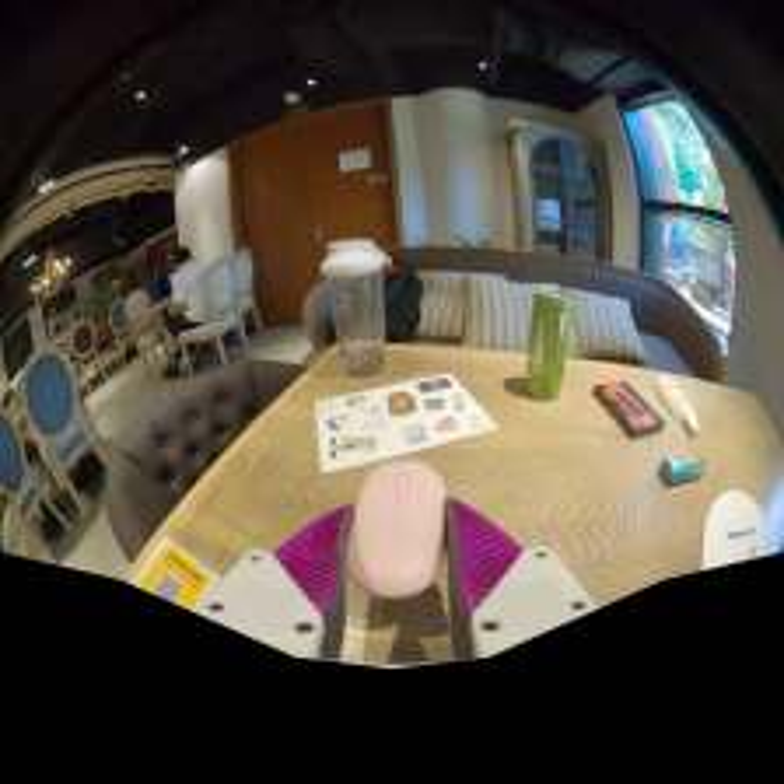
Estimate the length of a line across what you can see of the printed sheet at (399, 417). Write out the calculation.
Actual span ≈ 21.4 cm
Edges: (320, 437), (472, 399)
Span in pixels = √((472 - 320)² + (437 - 399)²) = 157 px
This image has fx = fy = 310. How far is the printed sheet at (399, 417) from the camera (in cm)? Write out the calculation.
Depth = focal length · actual span / span in pixels = 310 · 21.4 / 157 = 42.3 cm
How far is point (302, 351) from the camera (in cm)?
267.2
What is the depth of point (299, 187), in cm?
256.0
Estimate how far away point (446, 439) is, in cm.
35.7
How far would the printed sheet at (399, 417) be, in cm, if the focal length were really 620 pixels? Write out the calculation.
Depth = focal length · actual span / span in pixels = 620 · 21.4 / 157 = 84.5 cm
